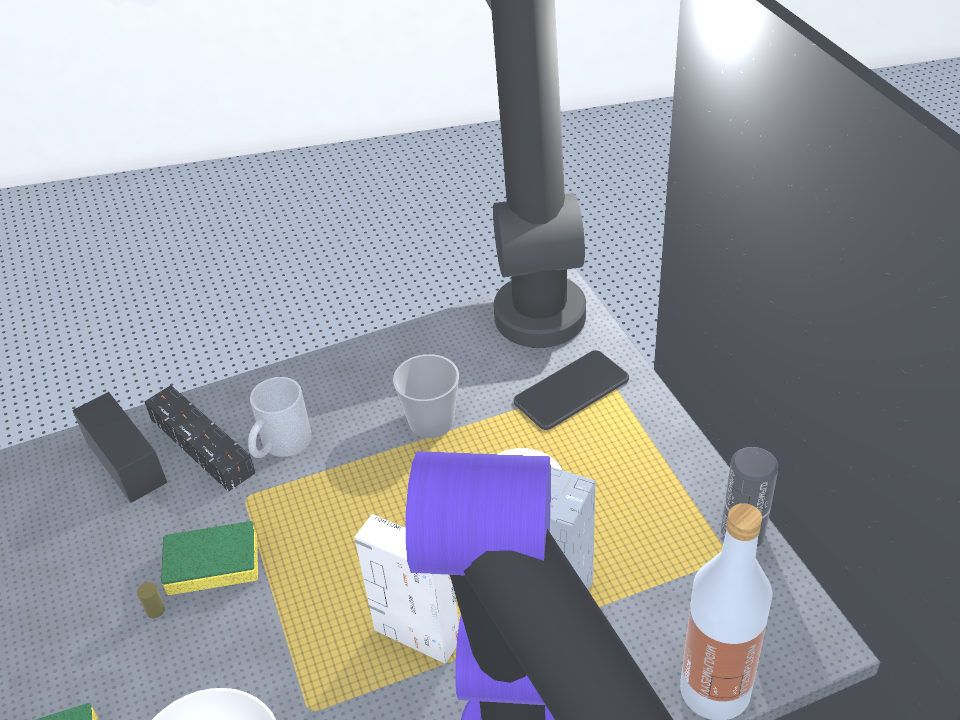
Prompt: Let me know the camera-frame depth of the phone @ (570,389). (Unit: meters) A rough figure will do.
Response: 1.6 m

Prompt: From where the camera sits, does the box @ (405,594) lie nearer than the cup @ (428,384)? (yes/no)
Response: yes

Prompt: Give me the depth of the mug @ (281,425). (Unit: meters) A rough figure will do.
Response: 1.5 m

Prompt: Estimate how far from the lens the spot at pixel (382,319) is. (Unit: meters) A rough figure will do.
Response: 3.1 m

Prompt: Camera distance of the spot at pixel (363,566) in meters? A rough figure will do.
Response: 1.2 m

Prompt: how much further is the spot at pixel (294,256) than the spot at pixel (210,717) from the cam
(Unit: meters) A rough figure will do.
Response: 2.1 m

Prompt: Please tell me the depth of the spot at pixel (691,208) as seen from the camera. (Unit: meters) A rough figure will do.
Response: 1.7 m

